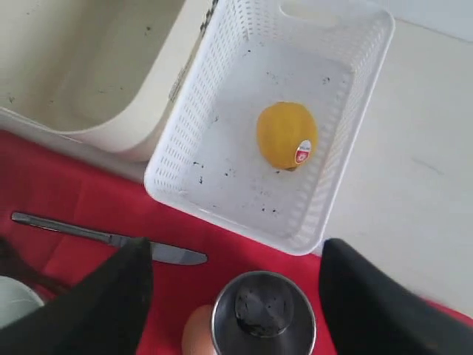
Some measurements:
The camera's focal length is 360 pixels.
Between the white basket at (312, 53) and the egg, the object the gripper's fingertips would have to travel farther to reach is the white basket.
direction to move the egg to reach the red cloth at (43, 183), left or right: left
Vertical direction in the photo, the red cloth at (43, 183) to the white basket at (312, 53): up.
